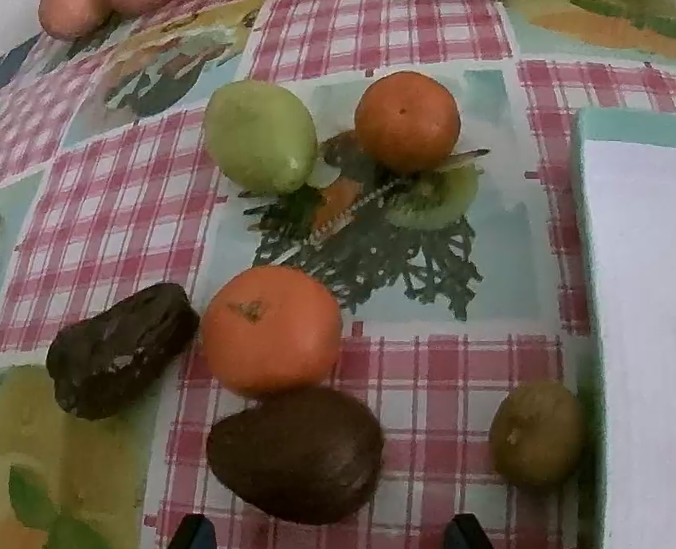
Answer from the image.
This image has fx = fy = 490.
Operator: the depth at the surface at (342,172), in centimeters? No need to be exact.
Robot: It's 19 cm away.
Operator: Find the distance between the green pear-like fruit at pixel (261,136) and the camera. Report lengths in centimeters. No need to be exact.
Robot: About 16 cm.
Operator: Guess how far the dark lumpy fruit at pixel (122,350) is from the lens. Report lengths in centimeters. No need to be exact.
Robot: 14 cm or so.
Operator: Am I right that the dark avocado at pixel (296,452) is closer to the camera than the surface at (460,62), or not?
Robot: yes
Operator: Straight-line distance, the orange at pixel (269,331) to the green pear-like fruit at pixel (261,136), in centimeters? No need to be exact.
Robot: My estimate is 7 cm.
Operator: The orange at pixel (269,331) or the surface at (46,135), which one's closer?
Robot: The orange at pixel (269,331) is the nearer one.
